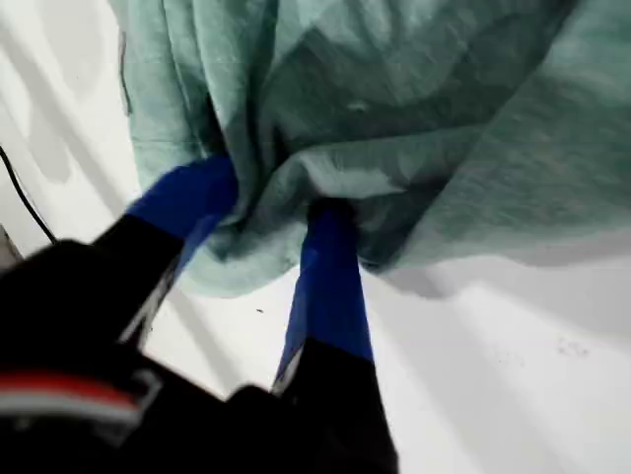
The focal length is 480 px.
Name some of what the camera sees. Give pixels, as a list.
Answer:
- cloth (413,99)

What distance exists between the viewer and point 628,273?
0.09 m
